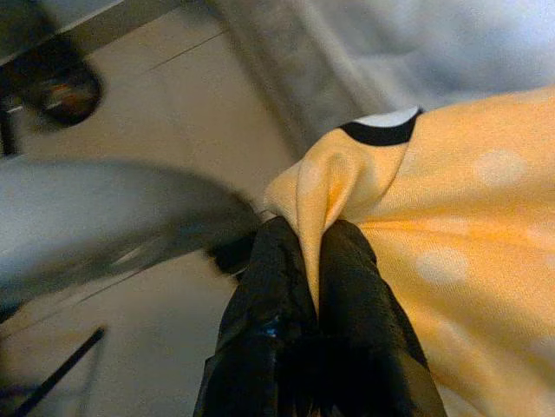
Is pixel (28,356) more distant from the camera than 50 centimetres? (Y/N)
Y
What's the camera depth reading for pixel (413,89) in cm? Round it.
~24 centimetres
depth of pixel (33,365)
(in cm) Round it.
~85 centimetres
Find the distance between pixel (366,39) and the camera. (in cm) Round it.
~26 centimetres
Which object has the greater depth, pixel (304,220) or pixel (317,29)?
pixel (317,29)
